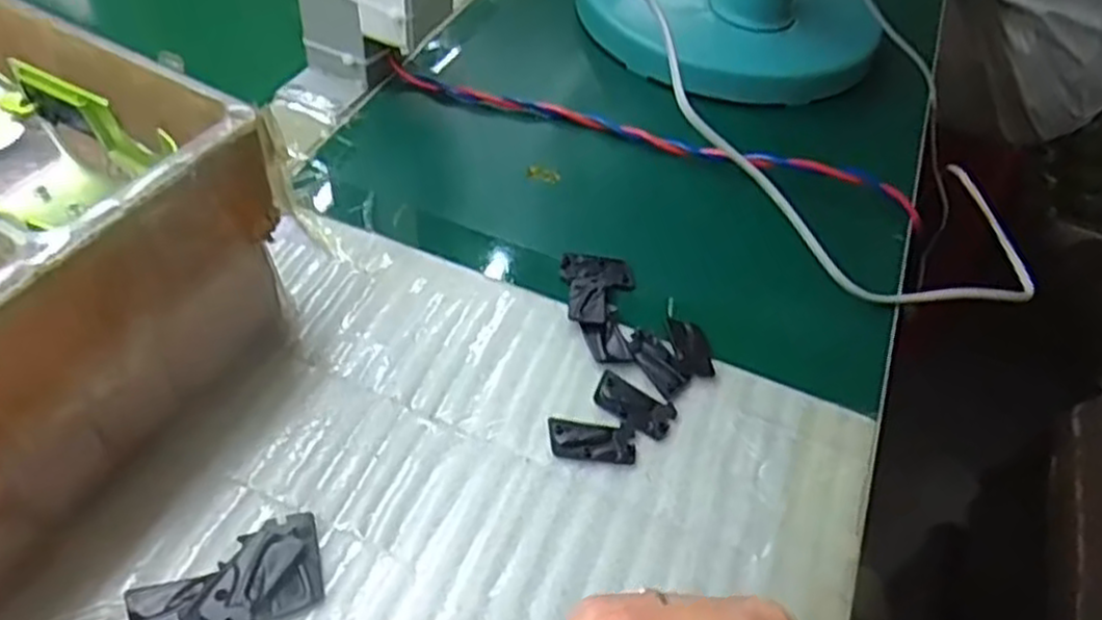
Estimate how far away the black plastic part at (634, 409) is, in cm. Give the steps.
Endpoints: (597, 385), (670, 426)
Real size ≈ 3.4 cm
Apparent size = √((670 - 597)² + (426 - 385)²) = 84 px
Focal length ≈ 800 px
Distance from the camera = focal length · real size / apparent size = 800 · 3.4 / 84 = 32.4 cm
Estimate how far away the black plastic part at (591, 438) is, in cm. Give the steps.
Endpoints: (548, 437), (635, 446)
Real size ≈ 3.4 cm
Apparent size = √((635 - 548)² + (446 - 437)²) = 87 px
Distance from the camera = focal length · real size / apparent size = 800 · 3.4 / 87 = 31.3 cm
